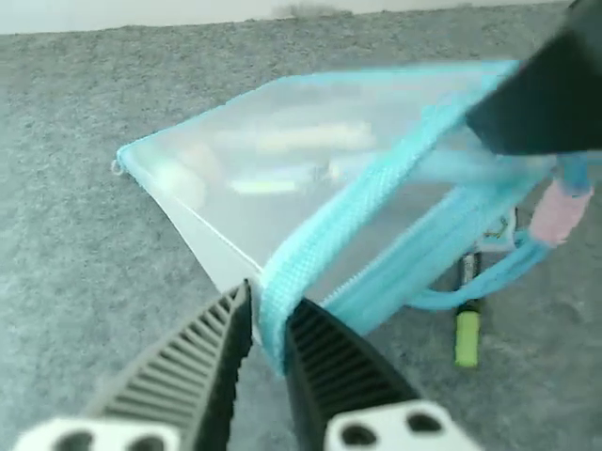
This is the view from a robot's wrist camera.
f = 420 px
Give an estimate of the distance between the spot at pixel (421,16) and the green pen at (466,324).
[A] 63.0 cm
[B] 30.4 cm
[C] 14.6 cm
[B] 30.4 cm
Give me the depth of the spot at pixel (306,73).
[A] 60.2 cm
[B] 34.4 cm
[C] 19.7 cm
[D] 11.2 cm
[B] 34.4 cm
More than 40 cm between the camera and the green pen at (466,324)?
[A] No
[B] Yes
[A] No
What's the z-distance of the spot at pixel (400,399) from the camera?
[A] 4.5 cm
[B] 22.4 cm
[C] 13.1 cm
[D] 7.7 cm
[D] 7.7 cm
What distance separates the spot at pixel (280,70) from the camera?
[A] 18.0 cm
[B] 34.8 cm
[B] 34.8 cm
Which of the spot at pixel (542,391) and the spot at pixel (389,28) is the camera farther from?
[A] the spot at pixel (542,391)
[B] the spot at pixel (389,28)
[B] the spot at pixel (389,28)
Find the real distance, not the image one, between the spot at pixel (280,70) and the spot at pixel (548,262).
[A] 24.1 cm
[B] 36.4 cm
[A] 24.1 cm
